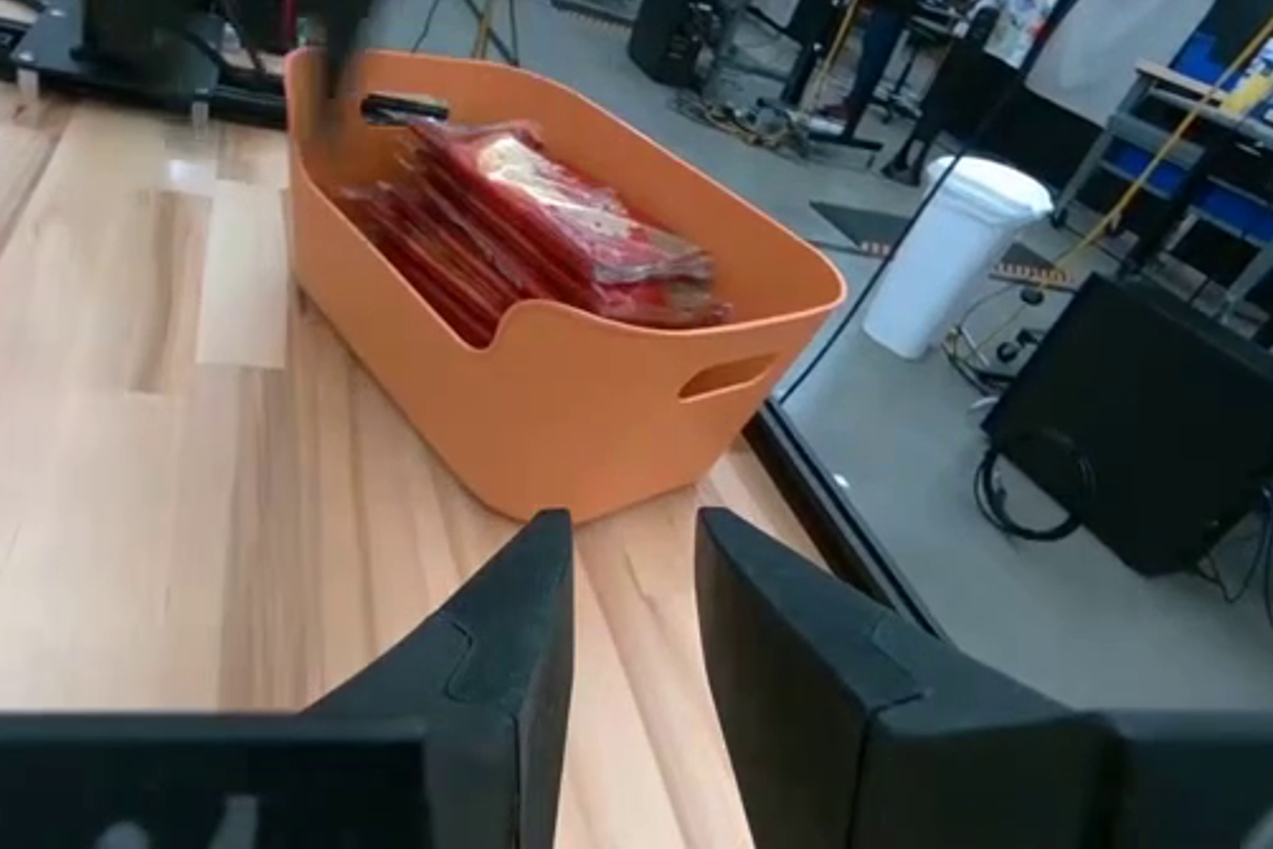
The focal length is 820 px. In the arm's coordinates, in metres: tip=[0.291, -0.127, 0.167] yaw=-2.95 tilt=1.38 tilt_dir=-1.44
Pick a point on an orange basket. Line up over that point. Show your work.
Orange basket: pixel (597, 356)
Going straight down, the gripper lands: below the image
Gap right in the image ≈ 0.024 m
Gap up in the image ≈ 0.182 m
Image right, in the arm's axes = (cos(yaw), sin(yaw)) = (cos(-2.95), sin(-2.95)) = (-0.982, -0.190)
Image up, in the arm's axes = (-sin(yaw), cos(yaw)) = (0.190, -0.982)
Move = gap right * image right + gap up * image up = 0.024 * (-0.982, -0.190) + 0.182 * (0.190, -0.982) = (0.011, -0.183) m
New position = tip + move = (0.291, -0.127) + (0.011, -0.183) = (0.302, -0.310) m
Distance to move = sqrt(0.011^2 + (-0.183)^2) = 0.183 m
Lined up already (within 0.02 m)? 0.183 >= 0.02, so no
